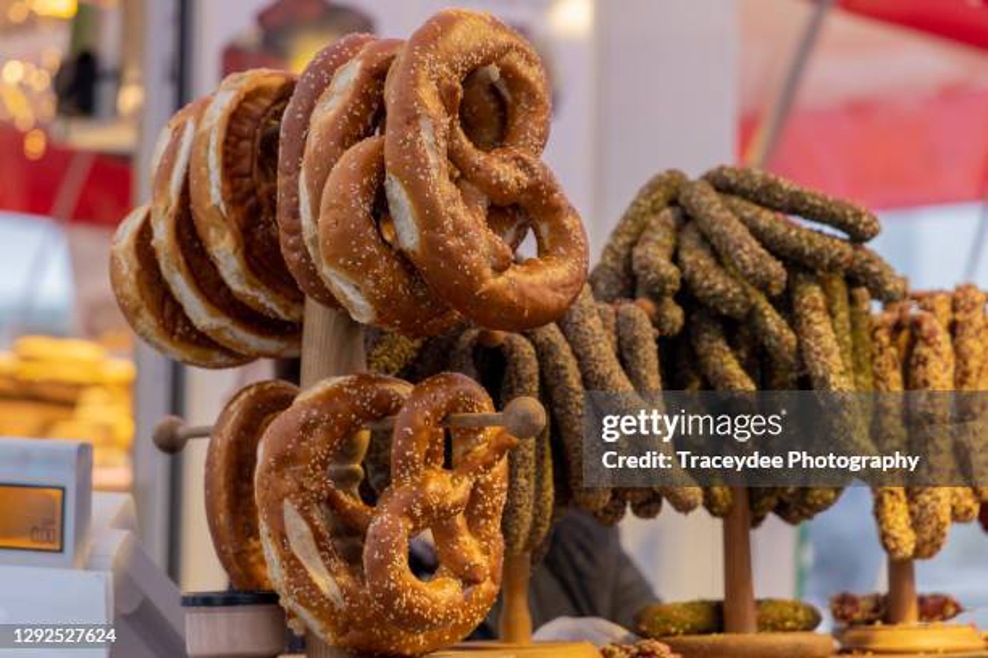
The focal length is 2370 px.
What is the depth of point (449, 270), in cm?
147.4
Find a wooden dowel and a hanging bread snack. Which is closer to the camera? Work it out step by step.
Wooden dowel: pixel (738, 566), depth ≈ 186.0 cm
Hanging bread snack: pixel (494, 174), depth ≈ 151.5 cm
Comparison: 151.5 < 186.0
Answer: hanging bread snack
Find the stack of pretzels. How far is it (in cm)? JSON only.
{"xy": [354, 200], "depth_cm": 147.4}
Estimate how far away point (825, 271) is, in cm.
182.5
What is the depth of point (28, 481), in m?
1.64
